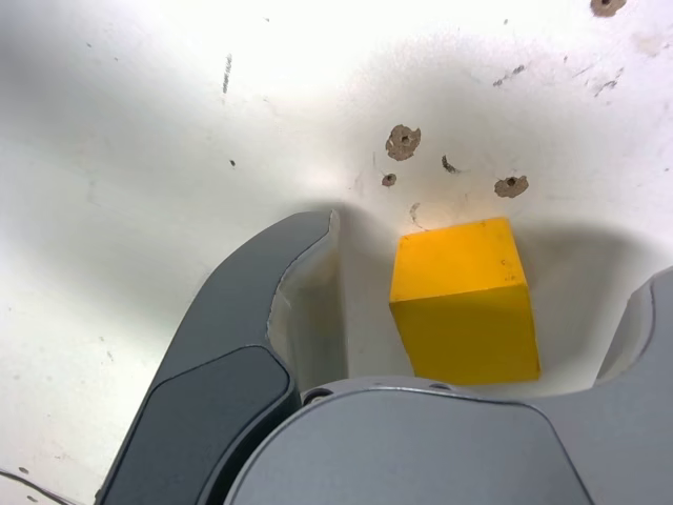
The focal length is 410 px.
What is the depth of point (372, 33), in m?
0.124
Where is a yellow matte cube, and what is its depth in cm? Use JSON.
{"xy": [459, 291], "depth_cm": 11.9}
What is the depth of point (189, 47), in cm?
13.7
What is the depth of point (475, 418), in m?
0.055
